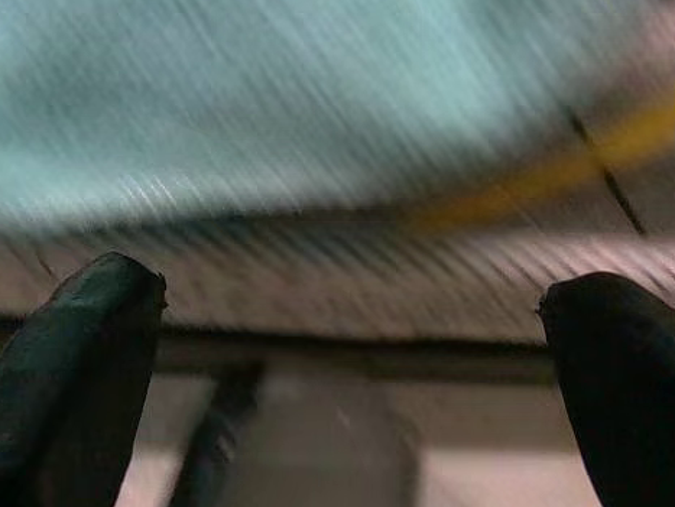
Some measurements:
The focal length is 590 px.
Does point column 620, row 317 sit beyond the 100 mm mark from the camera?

nope

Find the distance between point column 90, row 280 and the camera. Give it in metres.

Close to 0.08 m.

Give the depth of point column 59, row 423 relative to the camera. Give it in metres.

It's about 0.06 m away.

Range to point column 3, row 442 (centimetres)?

Somewhere near 5 cm.

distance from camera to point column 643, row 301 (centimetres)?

8 cm from the camera.

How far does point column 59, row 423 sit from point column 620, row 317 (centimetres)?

It's about 7 cm.

